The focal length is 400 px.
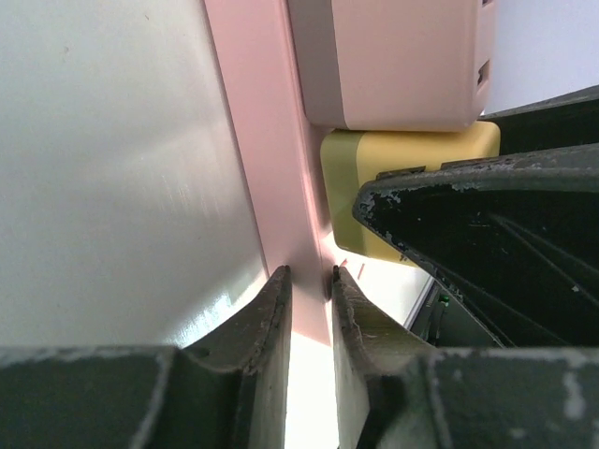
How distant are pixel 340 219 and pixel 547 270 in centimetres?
6.0

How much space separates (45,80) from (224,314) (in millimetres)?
89

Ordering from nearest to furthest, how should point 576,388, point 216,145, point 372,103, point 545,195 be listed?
1. point 576,388
2. point 545,195
3. point 372,103
4. point 216,145

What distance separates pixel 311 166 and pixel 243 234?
39 mm

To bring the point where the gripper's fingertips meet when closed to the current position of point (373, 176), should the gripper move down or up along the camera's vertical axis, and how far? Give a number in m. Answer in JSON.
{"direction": "up", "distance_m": 0.032}

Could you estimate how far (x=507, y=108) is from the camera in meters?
0.543

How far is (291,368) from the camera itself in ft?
0.621

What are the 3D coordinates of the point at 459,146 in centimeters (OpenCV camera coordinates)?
(4.0, -1.9, 9.8)

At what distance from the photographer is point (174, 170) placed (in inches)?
4.52

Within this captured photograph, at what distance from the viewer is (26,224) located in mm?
85

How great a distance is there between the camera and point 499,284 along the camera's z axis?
9.5 centimetres

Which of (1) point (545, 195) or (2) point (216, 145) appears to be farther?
(2) point (216, 145)

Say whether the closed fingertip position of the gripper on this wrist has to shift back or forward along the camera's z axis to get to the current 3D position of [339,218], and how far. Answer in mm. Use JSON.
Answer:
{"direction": "back", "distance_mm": 23}

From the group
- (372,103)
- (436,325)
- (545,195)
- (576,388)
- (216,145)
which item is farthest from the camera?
(436,325)

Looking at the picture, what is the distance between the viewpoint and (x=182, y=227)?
121 mm

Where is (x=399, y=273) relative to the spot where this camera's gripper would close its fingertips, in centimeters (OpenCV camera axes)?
(7.2, 1.9, 15.5)

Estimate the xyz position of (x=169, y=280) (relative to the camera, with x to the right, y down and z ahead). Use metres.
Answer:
(-0.038, 0.016, 0.120)

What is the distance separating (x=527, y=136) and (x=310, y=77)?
0.061m

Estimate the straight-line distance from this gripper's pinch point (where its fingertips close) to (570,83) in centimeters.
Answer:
52.5

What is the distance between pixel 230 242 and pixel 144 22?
70 mm

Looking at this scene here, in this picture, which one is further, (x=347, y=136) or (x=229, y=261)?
(x=229, y=261)

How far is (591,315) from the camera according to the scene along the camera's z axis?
83 millimetres

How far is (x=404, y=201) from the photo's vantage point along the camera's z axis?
3.97 inches

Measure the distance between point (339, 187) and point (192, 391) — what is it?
89 millimetres

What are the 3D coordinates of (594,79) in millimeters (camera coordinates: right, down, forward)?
(367, -180, 481)

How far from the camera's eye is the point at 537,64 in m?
0.502
